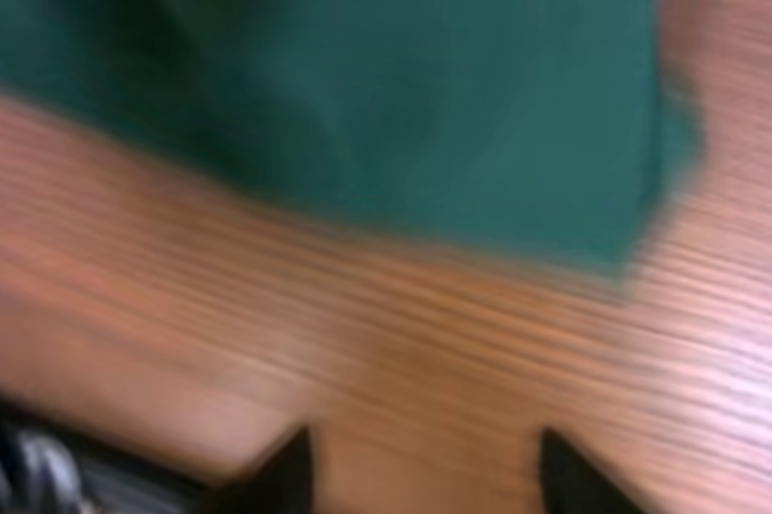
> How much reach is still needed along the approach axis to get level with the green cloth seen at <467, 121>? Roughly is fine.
3 inches.
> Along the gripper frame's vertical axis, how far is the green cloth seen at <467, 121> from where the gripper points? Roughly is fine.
2 inches up.
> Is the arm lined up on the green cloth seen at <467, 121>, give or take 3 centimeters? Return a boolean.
False
